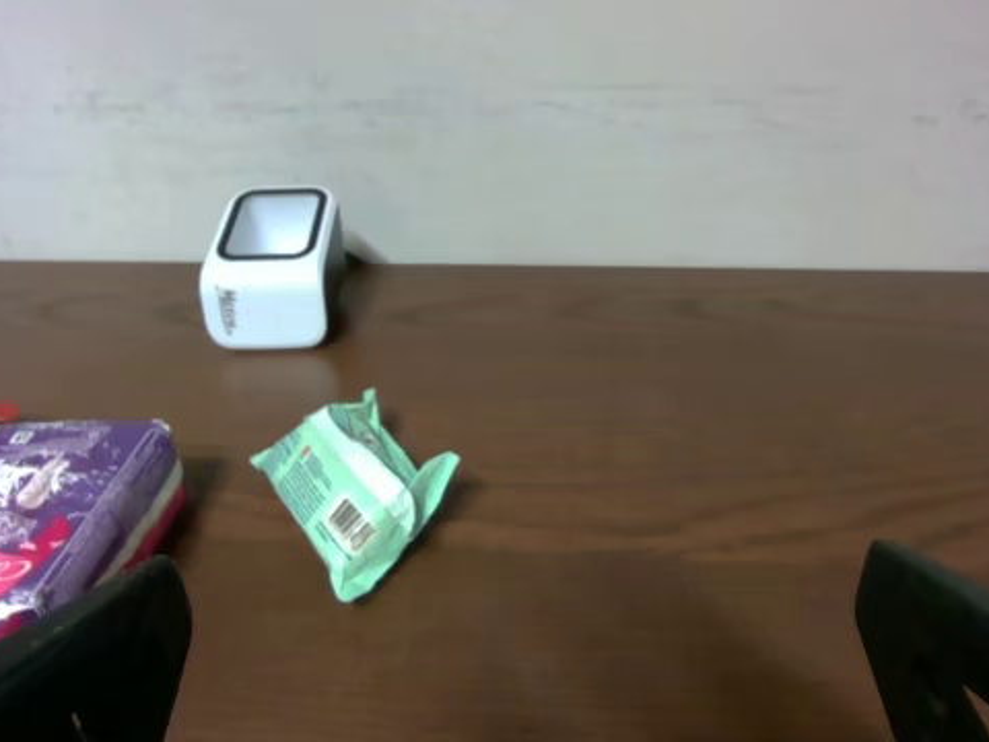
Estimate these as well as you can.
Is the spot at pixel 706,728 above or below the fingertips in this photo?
below

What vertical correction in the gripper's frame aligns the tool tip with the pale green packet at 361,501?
111 mm down

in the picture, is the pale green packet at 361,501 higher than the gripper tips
yes

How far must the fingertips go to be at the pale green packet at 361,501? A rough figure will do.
approximately 222 mm

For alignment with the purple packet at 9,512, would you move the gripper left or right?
left

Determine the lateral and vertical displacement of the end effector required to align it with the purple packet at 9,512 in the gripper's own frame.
201 mm left, 92 mm down

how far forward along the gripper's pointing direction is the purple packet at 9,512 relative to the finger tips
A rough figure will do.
approximately 144 mm

